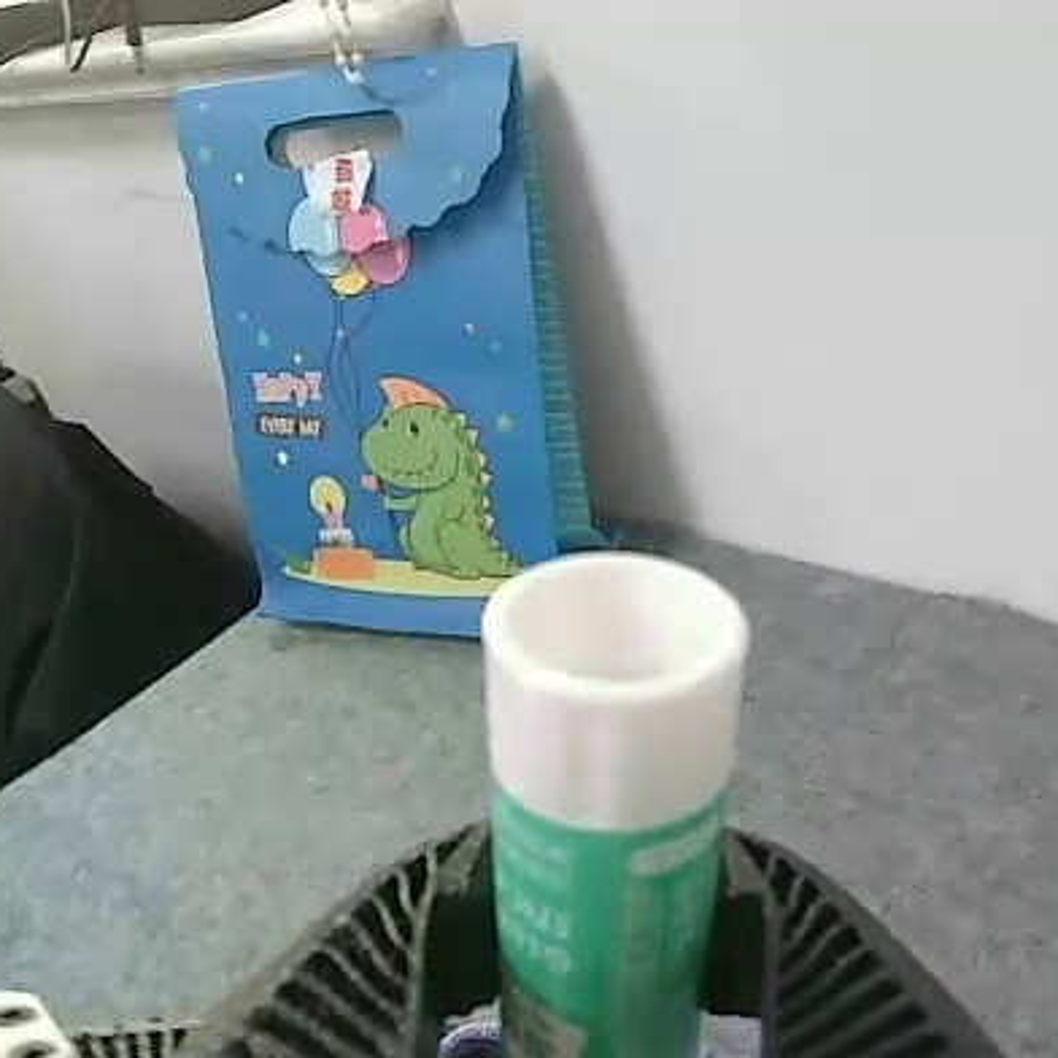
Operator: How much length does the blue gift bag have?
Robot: Maybe 26.8 cm.
